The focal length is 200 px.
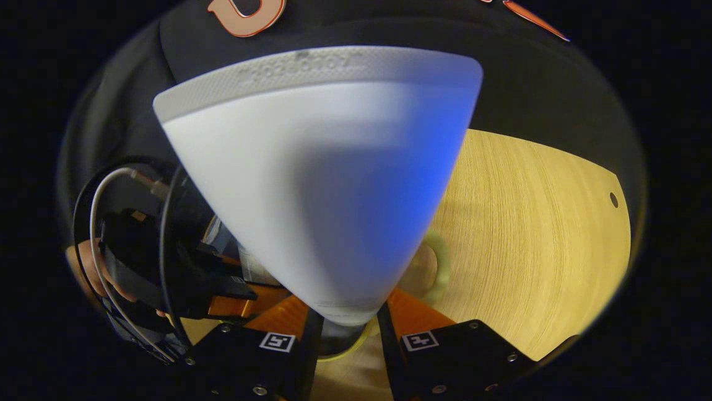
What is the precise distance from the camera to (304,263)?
61 millimetres

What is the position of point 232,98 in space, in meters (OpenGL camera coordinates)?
(-0.026, 0.024, -0.030)

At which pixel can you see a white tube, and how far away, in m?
(325,199), 0.045 m

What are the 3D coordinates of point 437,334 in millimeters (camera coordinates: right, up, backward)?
(37, -68, -63)

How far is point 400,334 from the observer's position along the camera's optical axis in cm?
7.1

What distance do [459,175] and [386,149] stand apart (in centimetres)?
35.8

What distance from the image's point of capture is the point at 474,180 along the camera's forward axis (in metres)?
0.33

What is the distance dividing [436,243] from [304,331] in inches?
6.66

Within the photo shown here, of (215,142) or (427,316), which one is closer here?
(215,142)

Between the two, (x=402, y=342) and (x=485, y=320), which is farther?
(x=485, y=320)

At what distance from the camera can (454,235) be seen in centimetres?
27.3

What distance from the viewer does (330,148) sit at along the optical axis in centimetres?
3.9

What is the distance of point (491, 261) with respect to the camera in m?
0.23

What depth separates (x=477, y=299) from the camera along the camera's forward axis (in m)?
0.20

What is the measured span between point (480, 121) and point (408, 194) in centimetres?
47.1

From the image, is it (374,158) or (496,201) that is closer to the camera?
(374,158)

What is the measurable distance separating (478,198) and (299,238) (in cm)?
34.0

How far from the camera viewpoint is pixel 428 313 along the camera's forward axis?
89 mm
